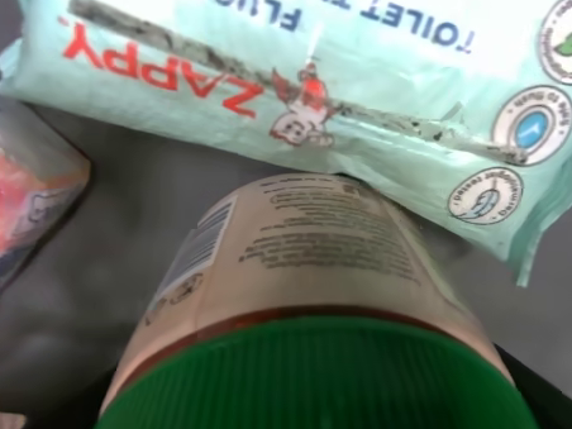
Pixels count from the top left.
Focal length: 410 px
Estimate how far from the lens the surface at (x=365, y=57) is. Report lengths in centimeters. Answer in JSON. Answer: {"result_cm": 7.8}
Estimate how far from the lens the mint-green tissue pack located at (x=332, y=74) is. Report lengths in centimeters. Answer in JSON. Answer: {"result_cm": 8.0}
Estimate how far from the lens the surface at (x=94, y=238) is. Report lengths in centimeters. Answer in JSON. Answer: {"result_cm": 11.6}
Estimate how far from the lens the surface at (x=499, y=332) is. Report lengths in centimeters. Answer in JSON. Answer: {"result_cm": 12.2}
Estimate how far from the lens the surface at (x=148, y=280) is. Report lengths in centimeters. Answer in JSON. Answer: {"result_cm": 12.1}
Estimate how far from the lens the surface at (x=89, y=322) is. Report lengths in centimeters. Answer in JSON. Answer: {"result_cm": 12.6}
